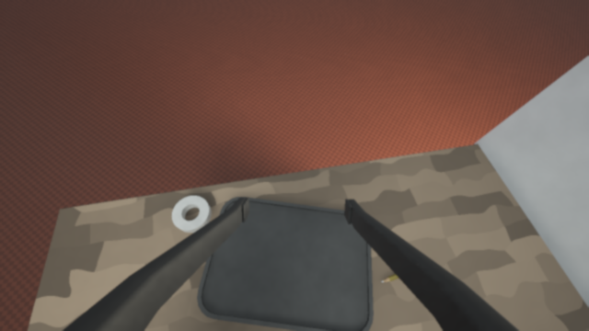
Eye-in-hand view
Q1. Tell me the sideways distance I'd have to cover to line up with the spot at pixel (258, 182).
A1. Left by 82 mm.

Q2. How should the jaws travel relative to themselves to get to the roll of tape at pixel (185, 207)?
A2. Left by 208 mm, then down by 106 mm, then forward by 254 mm.

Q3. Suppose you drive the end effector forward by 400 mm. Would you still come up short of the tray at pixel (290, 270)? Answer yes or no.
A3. No.

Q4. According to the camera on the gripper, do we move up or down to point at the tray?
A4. Down.

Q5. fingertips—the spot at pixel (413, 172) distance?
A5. Roughly 446 mm.

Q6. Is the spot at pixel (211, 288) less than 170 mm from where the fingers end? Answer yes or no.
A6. No.

